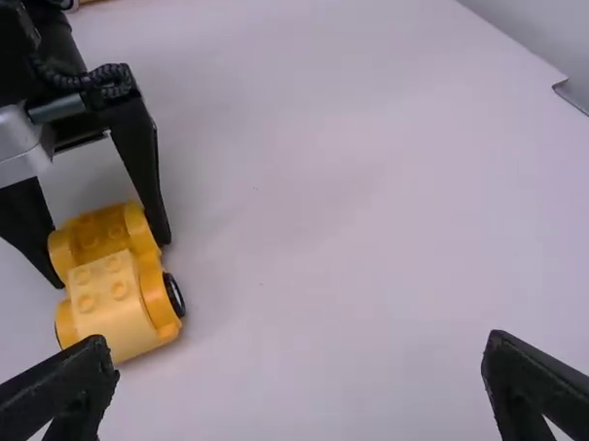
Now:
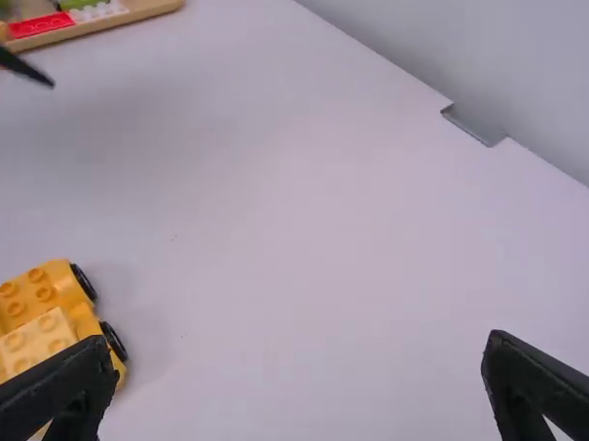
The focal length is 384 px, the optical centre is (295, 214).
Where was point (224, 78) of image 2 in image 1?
[309, 33]
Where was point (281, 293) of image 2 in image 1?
[356, 264]
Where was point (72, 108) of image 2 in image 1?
[154, 54]
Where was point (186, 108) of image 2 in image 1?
[267, 62]
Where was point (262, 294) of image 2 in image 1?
[335, 262]
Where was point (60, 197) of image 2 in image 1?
hidden
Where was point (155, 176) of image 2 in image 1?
[231, 128]
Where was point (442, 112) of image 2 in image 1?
[554, 87]
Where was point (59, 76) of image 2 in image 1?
[144, 21]
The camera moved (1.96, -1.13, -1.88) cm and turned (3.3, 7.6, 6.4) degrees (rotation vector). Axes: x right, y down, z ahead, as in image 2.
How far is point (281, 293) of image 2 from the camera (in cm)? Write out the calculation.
Match in image 1: (356, 264)
Lens distortion: small
Corrected for the turn = (356, 264) rotated by (-3.3, -7.6, -6.4) degrees = (311, 282)
Disparity in x = 311 - 281 = 30 px
Pixels from centre = 311 - 295 = 16 px
Depth = (focal length * move right - pixels from centre * move ahead) / disparity = (384 * 1.96 - 16 * (-1.88)) / 30 = (752.64 - (-30.08)) / 30 = 782.72 / 30 = 26.1 cm
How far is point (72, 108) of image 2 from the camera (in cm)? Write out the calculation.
Match in image 1: (154, 54)
Lens distortion: small
Corrected for the turn = (154, 54) rotated by (-3.3, -7.6, -6.4) degrees = (80, 90)
Disparity in y = 90 - 108 = -18 px
Pixels from centre = 90 - 214 = -124 px
Depth = (focal length * move down - pixels from centre * move ahead) / disparity = (384 * (-1.13) - (-124) * (-1.88)) / (-18) = (-433.92 - 233.12) / (-18) = -667.04 / (-18) = 37.1 cm
